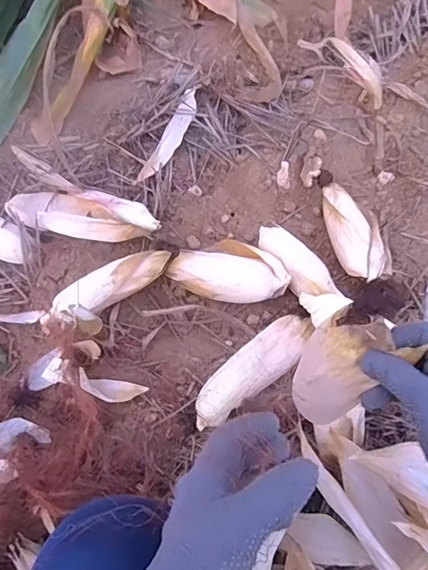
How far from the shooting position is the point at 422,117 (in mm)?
880

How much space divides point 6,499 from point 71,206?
1.612 feet

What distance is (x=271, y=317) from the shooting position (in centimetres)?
72.5

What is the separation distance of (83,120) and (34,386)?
541 millimetres

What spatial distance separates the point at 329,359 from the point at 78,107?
0.787 metres

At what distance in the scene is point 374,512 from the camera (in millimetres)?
538

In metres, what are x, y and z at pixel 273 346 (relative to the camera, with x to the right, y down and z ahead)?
(0.089, 0.092, 0.643)

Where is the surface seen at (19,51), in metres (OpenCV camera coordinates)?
(-0.395, -0.475, 0.879)

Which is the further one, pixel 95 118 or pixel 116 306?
pixel 95 118

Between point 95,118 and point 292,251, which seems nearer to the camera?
point 292,251

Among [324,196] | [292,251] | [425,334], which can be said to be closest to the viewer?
[425,334]

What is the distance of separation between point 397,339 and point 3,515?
0.578 meters

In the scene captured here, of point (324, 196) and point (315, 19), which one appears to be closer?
point (324, 196)

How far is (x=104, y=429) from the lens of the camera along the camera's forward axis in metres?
0.634

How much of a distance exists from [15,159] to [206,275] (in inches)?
18.38

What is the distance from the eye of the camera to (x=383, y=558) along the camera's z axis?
46.6cm

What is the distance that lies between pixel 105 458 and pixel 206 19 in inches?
37.63

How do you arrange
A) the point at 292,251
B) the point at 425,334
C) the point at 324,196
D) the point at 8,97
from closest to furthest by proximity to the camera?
the point at 425,334, the point at 292,251, the point at 324,196, the point at 8,97

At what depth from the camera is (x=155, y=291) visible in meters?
0.766

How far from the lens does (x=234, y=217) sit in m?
0.813

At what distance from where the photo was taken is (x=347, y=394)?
38.3cm

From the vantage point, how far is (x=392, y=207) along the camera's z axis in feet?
2.660

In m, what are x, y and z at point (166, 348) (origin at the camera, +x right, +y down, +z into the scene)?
(-0.080, 0.108, 0.728)
